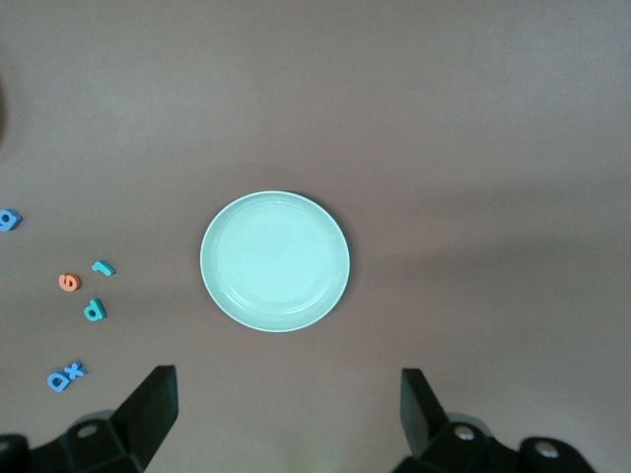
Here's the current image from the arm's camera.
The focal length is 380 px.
For a 0.09 m opening, is the green plate narrow enough? True or false? Answer: False
